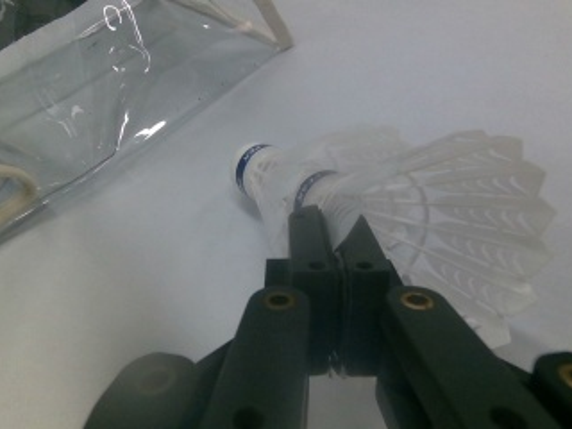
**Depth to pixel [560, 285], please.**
12.9 cm

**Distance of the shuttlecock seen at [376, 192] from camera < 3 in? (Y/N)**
N

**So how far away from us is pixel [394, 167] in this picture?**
12.4 cm

